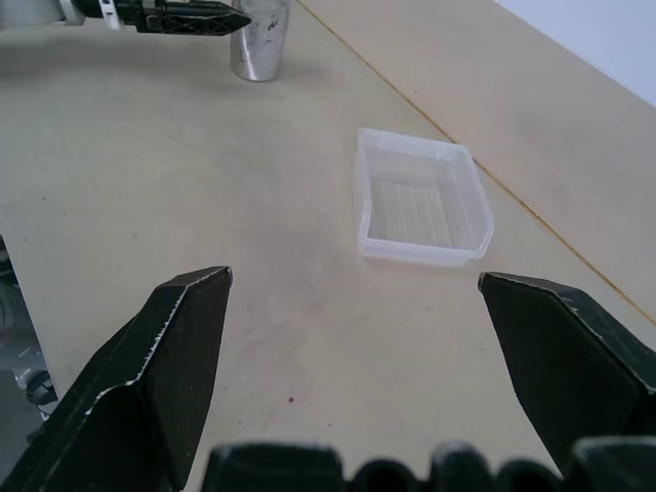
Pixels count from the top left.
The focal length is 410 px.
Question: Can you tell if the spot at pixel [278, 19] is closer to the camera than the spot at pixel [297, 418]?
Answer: no

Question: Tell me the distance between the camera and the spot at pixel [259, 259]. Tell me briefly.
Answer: Depth: 29.8 centimetres.

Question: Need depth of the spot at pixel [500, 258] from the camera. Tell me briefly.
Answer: Maybe 35.0 centimetres.

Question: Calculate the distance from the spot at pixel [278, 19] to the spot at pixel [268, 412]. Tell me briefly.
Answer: Approximately 34.0 centimetres.

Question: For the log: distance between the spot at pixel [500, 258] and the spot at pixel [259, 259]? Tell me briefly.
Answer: My estimate is 20.8 centimetres.

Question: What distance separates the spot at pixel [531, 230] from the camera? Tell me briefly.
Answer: The depth is 38.3 centimetres.

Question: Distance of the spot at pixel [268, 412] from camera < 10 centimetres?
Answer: no

